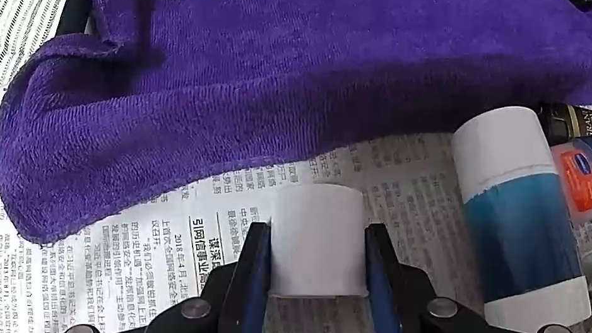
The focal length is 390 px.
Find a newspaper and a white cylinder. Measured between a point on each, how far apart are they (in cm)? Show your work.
Newspaper: pixel (83, 267), depth ≈ 11.6 cm
White cylinder: pixel (318, 241), depth ≈ 10.5 cm
Offset across the image ≈ 8.6 cm
Depth offset = 11.6 − 10.5 = 1.1 cm
Total distance = √(offset across the image² + depth offset²) = √(8.6² + 1.1²) = 8.7 cm
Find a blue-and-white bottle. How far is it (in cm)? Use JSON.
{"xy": [519, 222], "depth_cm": 10.3}
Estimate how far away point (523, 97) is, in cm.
14.3
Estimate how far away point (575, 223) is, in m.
0.124
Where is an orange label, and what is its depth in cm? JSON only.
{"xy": [589, 181], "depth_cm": 12.4}
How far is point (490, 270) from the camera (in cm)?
10.3
